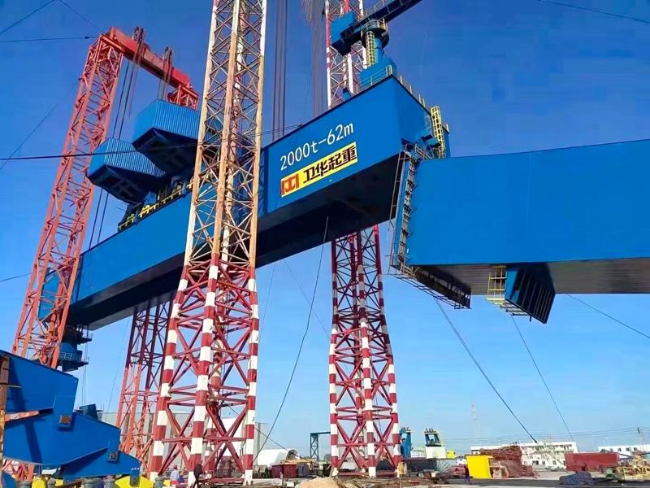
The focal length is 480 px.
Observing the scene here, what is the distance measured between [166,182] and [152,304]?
10.9 meters

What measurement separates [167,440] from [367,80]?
21210 mm

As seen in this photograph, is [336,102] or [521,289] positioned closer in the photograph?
[521,289]

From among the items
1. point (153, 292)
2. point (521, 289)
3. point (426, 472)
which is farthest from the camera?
point (153, 292)

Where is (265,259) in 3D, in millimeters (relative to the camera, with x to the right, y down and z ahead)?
(-4371, 1160, 35469)

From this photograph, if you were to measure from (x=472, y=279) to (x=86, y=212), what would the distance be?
1441 inches

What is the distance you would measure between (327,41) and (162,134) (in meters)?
16.4

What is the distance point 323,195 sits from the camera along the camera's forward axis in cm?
2634

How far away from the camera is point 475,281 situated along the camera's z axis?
2344 centimetres

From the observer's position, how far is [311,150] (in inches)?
1064

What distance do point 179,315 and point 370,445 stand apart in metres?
13.6

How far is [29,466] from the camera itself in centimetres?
3647

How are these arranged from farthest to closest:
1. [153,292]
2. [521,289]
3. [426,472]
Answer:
1. [153,292]
2. [426,472]
3. [521,289]

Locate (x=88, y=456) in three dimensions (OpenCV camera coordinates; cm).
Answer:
(-835, 749, 1708)

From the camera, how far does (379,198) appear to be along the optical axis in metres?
27.1

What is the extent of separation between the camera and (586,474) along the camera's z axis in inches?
998

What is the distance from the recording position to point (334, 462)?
97.1 feet

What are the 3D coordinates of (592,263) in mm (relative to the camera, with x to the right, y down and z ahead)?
(10652, 760, 19281)

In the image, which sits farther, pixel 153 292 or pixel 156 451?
pixel 153 292

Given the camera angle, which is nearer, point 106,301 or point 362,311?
point 362,311

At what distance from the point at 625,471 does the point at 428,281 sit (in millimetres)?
22750

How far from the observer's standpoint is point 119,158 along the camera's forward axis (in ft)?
132

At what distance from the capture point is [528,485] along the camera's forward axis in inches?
980
